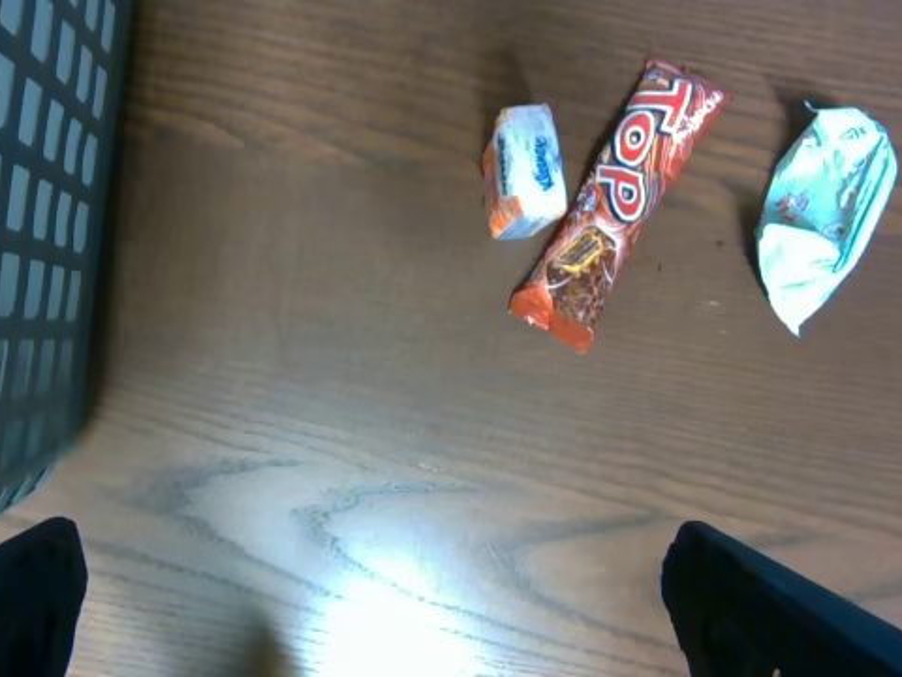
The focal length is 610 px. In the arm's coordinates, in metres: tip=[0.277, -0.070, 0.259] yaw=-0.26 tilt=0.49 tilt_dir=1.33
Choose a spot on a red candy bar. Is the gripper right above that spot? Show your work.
Red candy bar: at (675, 104)
Where the gripper would land: (371, 414)
Offset right in the picture ≈ 0.169 m
Offset up in the picture ≈ 0.176 m
Picture right, in the arm's axes = (cos(yaw), sin(yaw)) = (cos(-0.26), sin(-0.26)) = (0.966, -0.257)
Picture up, in the arm's axes = (-sin(yaw), cos(yaw)) = (0.257, 0.966)
Move = offset right × picture right + offset up × picture up = 0.169 × (0.966, -0.257) + 0.176 × (0.257, 0.966) = (0.208, 0.127) m
New position = tip + move = (0.277, -0.070) + (0.208, 0.127) = (0.485, 0.057) m
Length of the move = √(0.208² + 0.127²) = 0.244 m
Lined up (within 0.02 m)? 0.244 ≥ 0.02, so no
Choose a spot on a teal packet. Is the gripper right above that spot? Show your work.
Teal packet: at (839, 168)
Where the gripper would land: (371, 414)
Offset right in the picture ≈ 0.244 m
Offset up in the picture ≈ 0.133 m
Picture right, in the arm's axes = (cos(yaw), sin(yaw)) = (cos(-0.26), sin(-0.26)) = (0.966, -0.257)
Picture up, in the arm's axes = (-sin(yaw), cos(yaw)) = (0.257, 0.966)
Move = offset right × picture right + offset up × picture up = 0.244 × (0.966, -0.257) + 0.133 × (0.257, 0.966) = (0.270, 0.066) m
New position = tip + move = (0.277, -0.070) + (0.270, 0.066) = (0.547, -0.004) m
Length of the move = √(0.270² + 0.066²) = 0.278 m
Lined up (within 0.02 m)? 0.278 ≥ 0.02, so no
